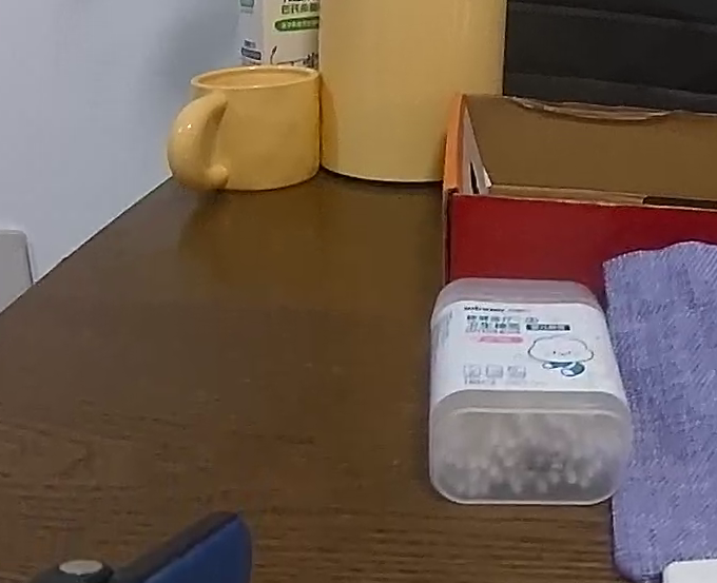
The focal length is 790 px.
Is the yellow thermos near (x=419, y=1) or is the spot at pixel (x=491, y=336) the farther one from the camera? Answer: the yellow thermos near (x=419, y=1)
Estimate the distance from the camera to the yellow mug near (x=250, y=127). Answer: approximately 54.5 centimeters
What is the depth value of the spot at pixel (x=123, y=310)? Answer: approximately 39.3 centimeters
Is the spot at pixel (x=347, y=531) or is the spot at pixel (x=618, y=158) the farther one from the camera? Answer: the spot at pixel (x=618, y=158)
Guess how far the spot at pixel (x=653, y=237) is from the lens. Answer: approximately 30.1 centimeters
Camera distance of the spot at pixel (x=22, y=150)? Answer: approximately 92.6 centimeters
